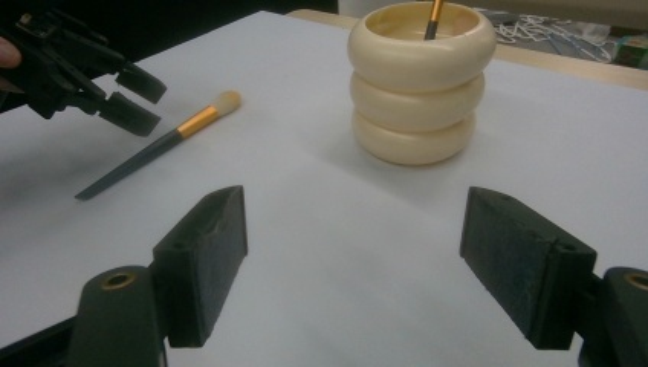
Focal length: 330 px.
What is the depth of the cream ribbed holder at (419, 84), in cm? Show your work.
Actual span ≈ 9.5 cm
Edges: (350, 83), (483, 83)
Span in pixels = 483 - 350 = 133 px
Depth = focal length × actual span / span in pixels = 330 × 9.5 / 133 = 23.6 cm
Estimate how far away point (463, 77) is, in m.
0.218
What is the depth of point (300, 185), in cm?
26.8
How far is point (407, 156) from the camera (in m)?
0.260
